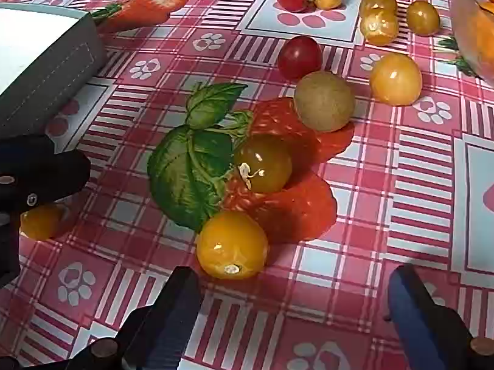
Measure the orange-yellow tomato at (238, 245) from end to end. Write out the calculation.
Actual size ≈ 2.4 cm
Edge pixels: (195, 245), (269, 245)
Size in the image = 269 - 195 = 74 px
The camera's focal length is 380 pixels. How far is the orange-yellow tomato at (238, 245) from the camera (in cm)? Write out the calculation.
Distance = focal length × actual size / size in the image = 380 × 2.4 / 74 = 12.3 cm
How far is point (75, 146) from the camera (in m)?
0.167
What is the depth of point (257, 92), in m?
0.181
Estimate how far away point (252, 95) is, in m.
0.179
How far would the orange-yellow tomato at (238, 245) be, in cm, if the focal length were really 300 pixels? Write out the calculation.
Distance = focal length × actual size / size in the image = 300 × 2.4 / 74 = 9.7 cm
